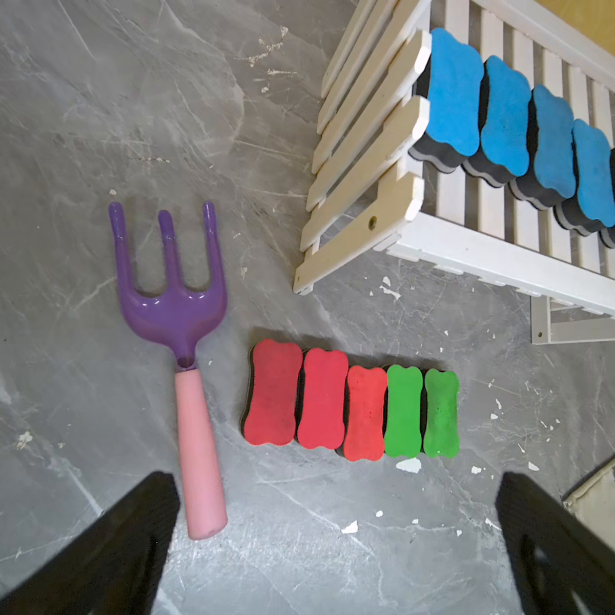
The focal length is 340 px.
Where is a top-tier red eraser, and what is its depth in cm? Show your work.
Location: (276, 360)
Edge pixels: (250, 390), (296, 396)
Span in pixels = √((296 - 250)² + (396 - 390)²) = 46 px
True span ≈ 3.5 cm
Depth = focal length · true span / span in pixels = 340 · 3.5 / 46 = 25.9 cm
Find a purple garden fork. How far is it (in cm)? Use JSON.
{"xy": [170, 319], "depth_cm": 24.8}
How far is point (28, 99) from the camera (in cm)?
24.4
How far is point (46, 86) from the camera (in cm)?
25.0
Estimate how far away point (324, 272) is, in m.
0.235
